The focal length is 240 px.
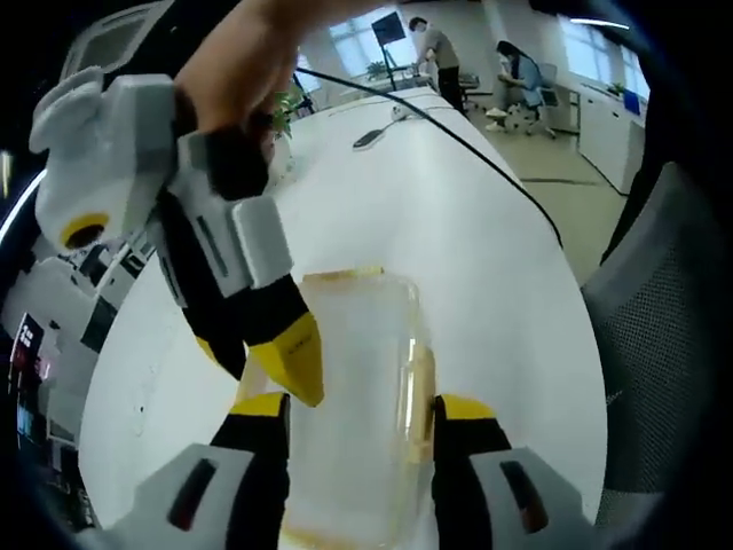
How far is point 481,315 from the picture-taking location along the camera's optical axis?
0.193 metres

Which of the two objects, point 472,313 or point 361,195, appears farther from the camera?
point 361,195

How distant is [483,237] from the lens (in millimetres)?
245

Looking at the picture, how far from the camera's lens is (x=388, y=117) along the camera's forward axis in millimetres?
681

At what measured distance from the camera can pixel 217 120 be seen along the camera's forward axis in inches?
2.53

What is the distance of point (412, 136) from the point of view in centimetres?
49.6

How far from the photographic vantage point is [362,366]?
200mm

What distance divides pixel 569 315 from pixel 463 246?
137 mm

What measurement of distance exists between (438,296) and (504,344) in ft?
0.254

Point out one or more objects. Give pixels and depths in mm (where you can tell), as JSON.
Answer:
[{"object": "clear plastic container", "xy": [357, 344]}, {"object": "white table", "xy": [481, 251], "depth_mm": 235}, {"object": "grey mesh chair", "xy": [659, 344]}, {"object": "black cable", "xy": [475, 150]}]

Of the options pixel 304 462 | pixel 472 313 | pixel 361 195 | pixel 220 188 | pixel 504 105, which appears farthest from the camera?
pixel 504 105

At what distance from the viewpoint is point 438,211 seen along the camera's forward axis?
0.966 ft

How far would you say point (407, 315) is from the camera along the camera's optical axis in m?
0.216

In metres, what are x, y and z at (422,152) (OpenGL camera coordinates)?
(0.118, 0.263, -0.422)

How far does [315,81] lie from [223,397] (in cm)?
582.3

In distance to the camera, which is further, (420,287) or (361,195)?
(361,195)

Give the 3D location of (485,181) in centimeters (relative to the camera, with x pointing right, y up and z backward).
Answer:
(18.5, 15.6, -30.9)

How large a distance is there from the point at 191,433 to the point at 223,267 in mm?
267
